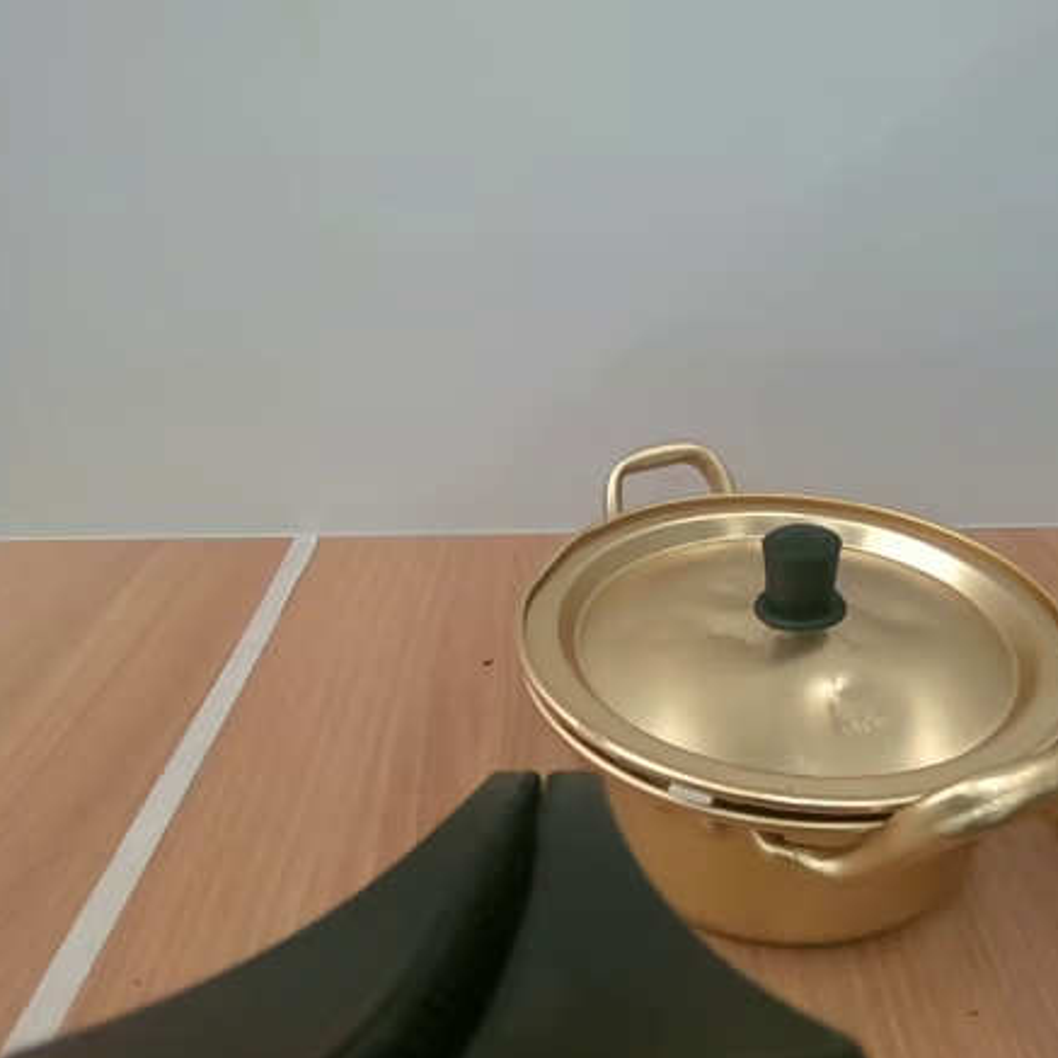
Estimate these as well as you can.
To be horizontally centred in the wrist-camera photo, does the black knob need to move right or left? Left.
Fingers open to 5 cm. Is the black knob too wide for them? No.
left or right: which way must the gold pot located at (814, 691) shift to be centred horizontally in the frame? Left.
